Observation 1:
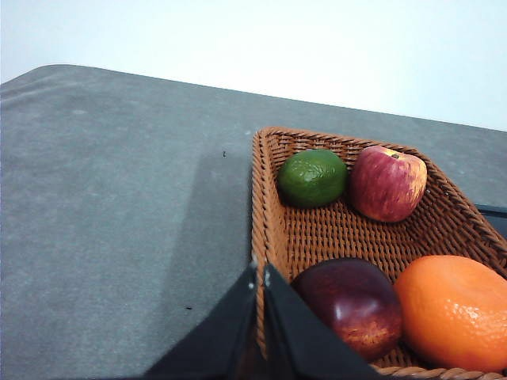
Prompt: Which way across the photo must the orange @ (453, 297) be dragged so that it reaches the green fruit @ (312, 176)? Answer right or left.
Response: left

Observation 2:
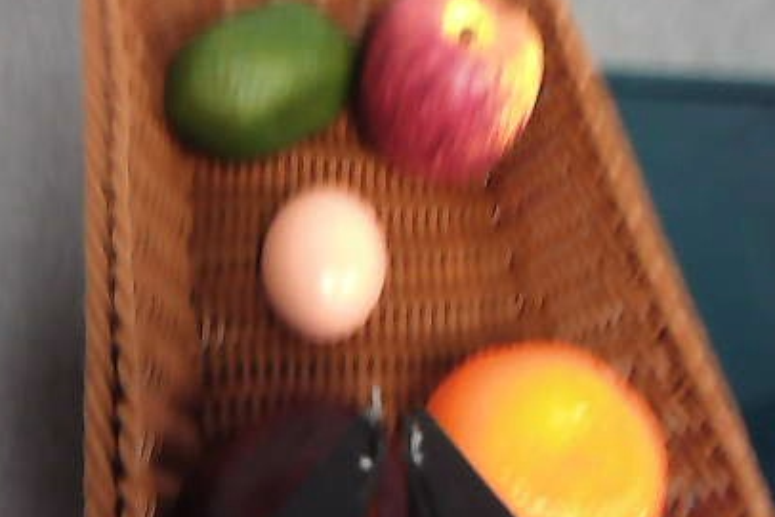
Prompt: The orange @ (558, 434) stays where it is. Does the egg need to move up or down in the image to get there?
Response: down

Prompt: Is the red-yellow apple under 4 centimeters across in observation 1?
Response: no

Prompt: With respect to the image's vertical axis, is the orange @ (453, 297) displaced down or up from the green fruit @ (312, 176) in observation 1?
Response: down

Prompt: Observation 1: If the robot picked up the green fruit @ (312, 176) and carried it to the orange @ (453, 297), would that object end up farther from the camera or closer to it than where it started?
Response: closer

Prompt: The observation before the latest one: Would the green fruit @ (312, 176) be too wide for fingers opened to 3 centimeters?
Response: yes

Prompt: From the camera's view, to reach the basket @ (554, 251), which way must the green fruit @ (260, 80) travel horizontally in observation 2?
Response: right

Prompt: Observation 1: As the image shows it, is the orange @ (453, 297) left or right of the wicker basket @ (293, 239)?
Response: right

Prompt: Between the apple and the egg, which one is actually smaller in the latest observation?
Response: the egg

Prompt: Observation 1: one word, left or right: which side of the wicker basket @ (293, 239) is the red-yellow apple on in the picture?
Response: right

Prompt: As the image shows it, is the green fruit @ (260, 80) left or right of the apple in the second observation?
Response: left

